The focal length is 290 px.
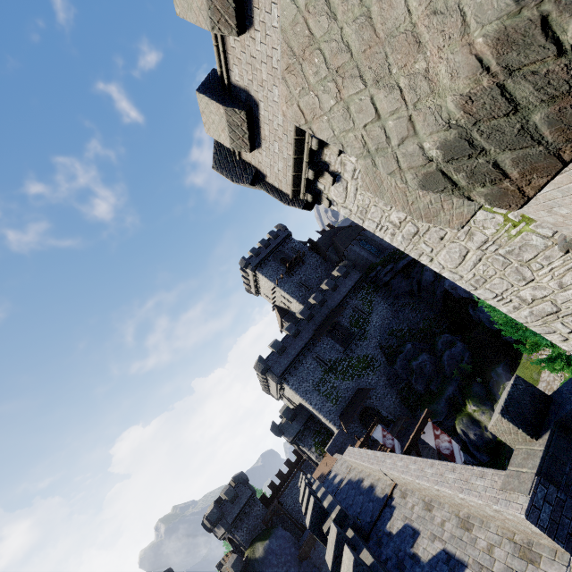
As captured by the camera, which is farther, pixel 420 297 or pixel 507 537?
pixel 420 297

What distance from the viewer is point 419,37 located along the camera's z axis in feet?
4.39

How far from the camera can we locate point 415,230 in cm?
775

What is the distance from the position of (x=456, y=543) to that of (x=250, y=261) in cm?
4496

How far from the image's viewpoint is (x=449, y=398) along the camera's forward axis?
30781 millimetres

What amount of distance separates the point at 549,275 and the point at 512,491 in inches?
203

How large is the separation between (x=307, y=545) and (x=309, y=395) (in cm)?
1821

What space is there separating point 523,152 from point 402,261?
43.9m

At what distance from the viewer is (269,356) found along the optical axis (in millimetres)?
37469

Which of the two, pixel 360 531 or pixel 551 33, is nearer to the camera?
pixel 551 33

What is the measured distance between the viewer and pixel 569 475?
660 centimetres

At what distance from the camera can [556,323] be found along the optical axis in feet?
22.8

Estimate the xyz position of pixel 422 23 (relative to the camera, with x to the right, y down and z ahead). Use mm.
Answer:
(619, -1192, 1300)

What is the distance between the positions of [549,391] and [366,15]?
2850 cm

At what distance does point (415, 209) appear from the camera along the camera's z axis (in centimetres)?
480

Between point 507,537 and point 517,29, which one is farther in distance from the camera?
point 507,537

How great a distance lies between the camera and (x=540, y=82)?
4.15 ft

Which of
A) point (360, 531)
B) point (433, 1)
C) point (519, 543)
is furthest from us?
point (360, 531)

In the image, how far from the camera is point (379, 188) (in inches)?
196

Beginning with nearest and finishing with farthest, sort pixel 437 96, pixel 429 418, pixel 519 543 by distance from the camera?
1. pixel 437 96
2. pixel 519 543
3. pixel 429 418

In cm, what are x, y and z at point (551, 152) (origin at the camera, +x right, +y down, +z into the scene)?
(137, -69, 148)

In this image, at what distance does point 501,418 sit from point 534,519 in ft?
6.73

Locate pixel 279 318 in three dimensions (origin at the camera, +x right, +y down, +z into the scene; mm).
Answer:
(-1271, 6188, 54250)
